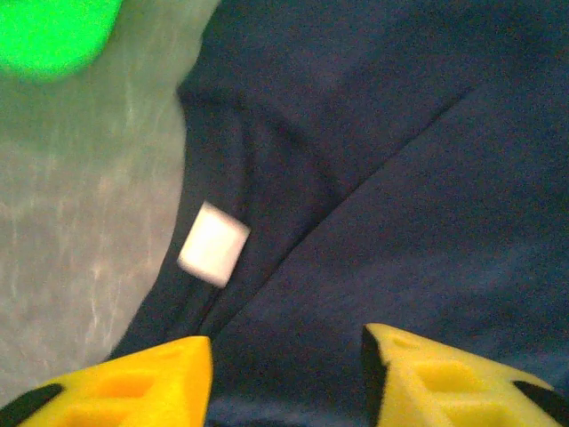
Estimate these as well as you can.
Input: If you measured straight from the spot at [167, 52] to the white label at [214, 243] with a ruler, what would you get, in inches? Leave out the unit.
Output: 3.8
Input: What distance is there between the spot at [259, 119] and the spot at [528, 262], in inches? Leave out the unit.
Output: 5.3
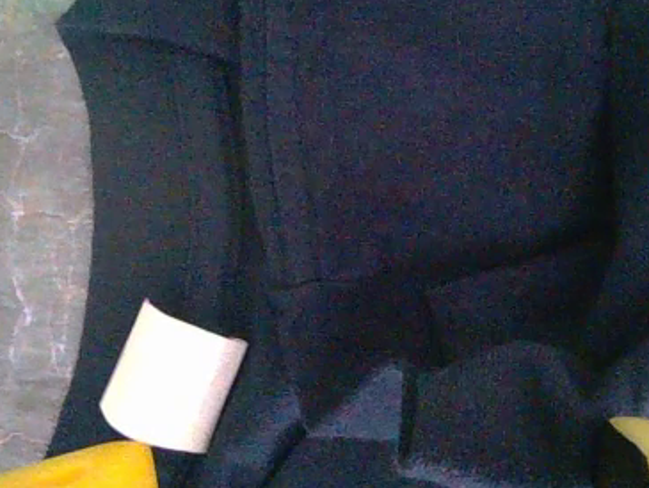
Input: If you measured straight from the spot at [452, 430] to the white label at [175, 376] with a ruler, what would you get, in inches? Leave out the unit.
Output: 2.4
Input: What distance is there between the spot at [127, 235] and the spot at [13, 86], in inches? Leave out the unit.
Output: 1.5
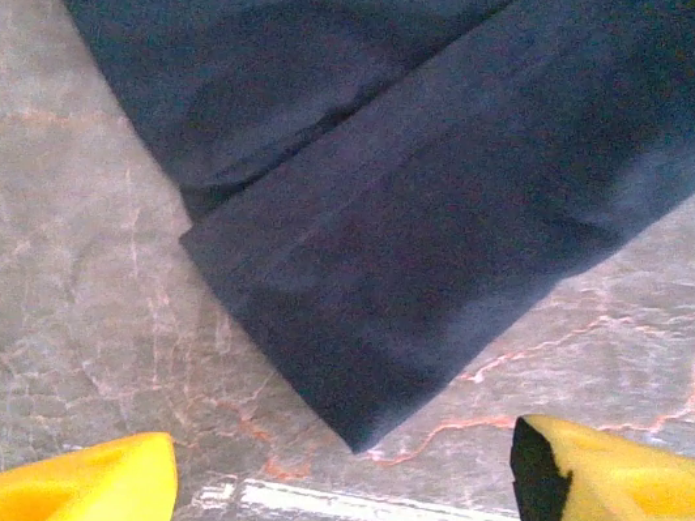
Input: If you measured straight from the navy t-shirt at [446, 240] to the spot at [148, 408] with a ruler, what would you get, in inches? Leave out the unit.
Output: 4.0
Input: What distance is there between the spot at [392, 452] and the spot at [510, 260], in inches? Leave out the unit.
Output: 2.8
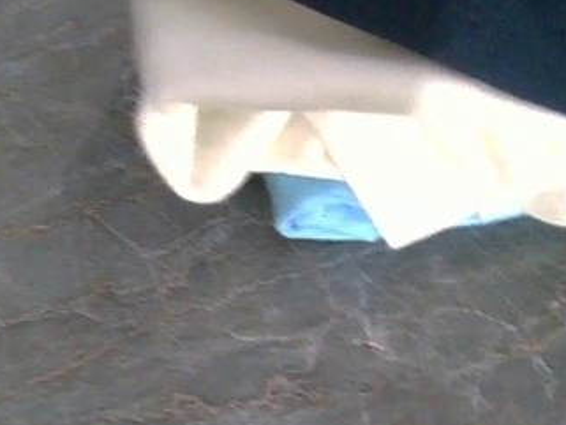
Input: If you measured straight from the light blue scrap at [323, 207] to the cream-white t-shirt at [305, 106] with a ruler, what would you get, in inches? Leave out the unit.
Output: 1.5
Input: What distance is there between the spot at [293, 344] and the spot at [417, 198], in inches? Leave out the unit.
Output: 2.0
